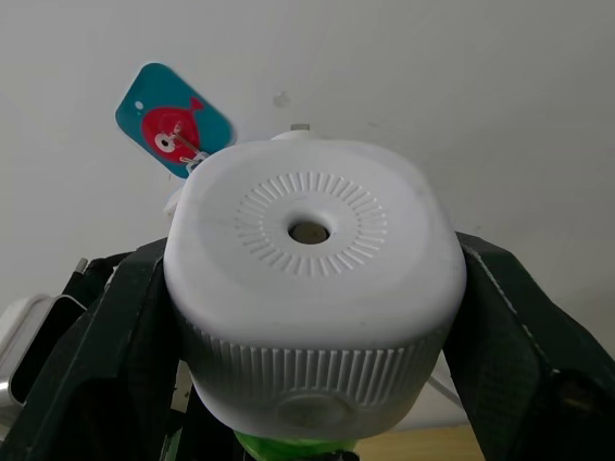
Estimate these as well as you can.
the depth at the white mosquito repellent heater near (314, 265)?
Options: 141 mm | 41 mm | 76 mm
76 mm
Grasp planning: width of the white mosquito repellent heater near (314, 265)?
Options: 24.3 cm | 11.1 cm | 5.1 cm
5.1 cm
